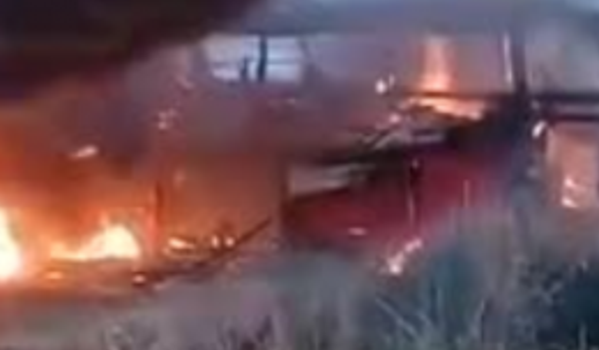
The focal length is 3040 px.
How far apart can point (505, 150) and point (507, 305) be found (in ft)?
13.8

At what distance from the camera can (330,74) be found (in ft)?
69.1

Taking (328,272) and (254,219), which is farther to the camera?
(254,219)

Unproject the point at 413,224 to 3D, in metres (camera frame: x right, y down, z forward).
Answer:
(0.76, 0.33, 20.39)

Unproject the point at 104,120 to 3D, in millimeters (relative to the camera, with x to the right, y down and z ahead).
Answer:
(-1360, -379, 21244)

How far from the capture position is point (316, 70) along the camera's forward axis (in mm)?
21118

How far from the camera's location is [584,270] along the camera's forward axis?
17.4 meters

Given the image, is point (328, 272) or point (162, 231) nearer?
point (328, 272)

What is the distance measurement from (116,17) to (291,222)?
6.41 feet

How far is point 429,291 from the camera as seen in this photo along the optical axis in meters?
16.6

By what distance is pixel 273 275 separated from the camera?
58.7 feet

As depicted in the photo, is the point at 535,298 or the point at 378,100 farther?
the point at 378,100

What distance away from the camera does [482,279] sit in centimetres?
1692

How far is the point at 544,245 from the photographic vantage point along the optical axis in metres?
18.4

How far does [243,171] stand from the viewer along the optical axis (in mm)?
21049

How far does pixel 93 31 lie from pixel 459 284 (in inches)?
173

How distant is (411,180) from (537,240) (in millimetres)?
2296

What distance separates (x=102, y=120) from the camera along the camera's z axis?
2124cm

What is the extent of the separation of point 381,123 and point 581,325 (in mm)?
4425

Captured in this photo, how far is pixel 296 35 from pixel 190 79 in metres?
0.80

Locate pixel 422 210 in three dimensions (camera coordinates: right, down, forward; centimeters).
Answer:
(83, 24, 2049)
